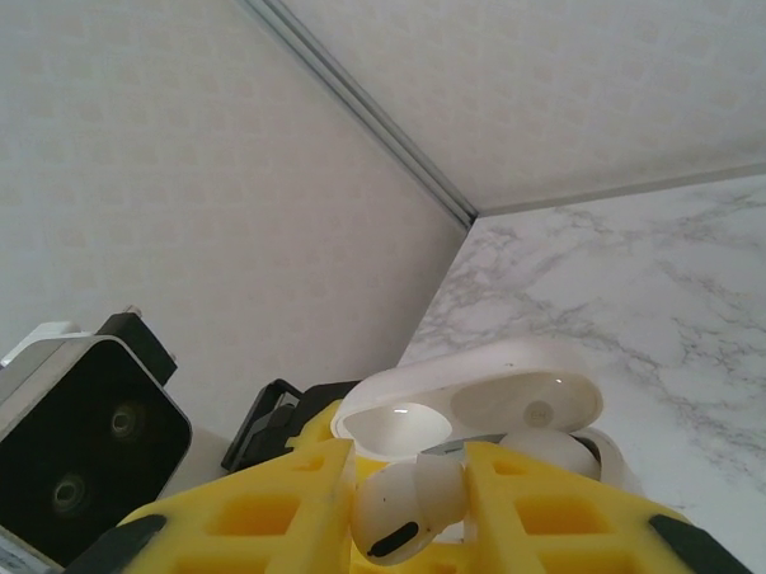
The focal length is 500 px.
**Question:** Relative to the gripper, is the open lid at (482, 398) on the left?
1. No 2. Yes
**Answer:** 1.

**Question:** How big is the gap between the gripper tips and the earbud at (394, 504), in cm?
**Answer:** 0.9 cm.

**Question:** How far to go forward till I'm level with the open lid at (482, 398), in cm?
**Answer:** 0.9 cm.

